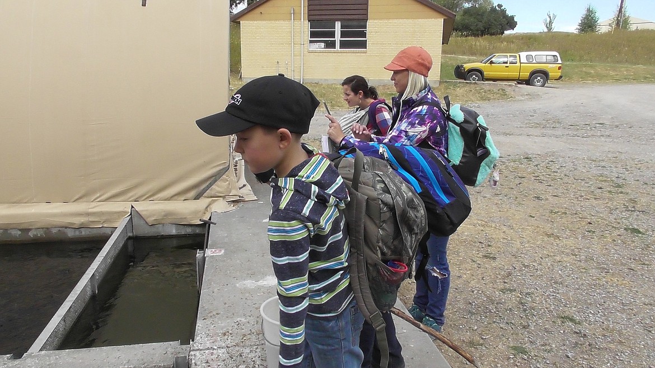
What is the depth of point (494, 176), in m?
3.371
